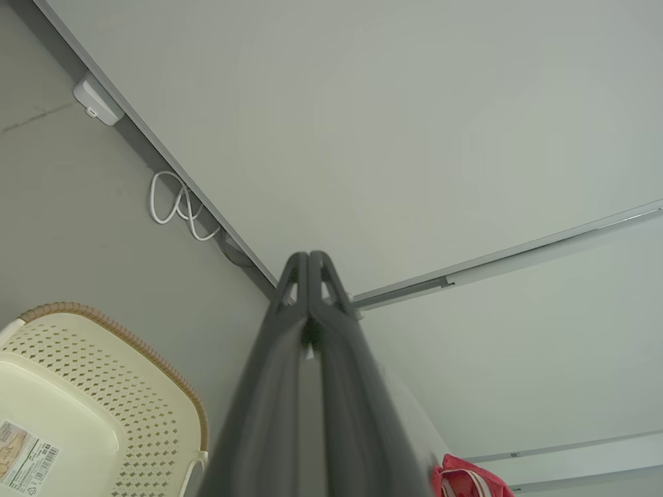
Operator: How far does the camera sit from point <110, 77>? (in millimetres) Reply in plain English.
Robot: The camera is 608 millimetres from point <110, 77>.
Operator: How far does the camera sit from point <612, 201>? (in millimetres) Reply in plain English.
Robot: The camera is 729 millimetres from point <612, 201>.
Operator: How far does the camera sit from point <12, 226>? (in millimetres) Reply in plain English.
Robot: The camera is 458 millimetres from point <12, 226>.
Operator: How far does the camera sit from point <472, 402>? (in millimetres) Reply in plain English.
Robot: The camera is 1259 millimetres from point <472, 402>.
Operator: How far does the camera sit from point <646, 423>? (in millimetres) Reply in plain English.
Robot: The camera is 1273 millimetres from point <646, 423>.
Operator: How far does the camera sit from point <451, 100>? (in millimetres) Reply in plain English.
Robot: The camera is 615 millimetres from point <451, 100>.
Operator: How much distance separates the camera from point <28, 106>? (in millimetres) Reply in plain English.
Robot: Estimated at 531 millimetres.
